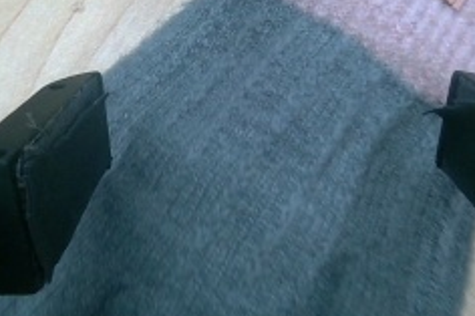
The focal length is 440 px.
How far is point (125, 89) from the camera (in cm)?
12.9
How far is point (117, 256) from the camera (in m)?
0.106
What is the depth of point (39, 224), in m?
0.072
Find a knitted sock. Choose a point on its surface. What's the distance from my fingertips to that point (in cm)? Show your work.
Where the fingertips would meet: at (284, 112), depth: about 11.2 cm
Knitted sock: at (272, 232), depth: about 11.1 cm
Ahead = object depth - fingertip depth = 11.1 - 11.2 = -0.1 cm
Right of the fingertips: about -0.3 cm
Down from the fingertips: about 3.0 cm
Total distance = sqrt(ahead^2 + right^2 + down^2) = sqrt((-0.1)^2 + (-0.3)^2 + 3.0^2) = 3.0 cm
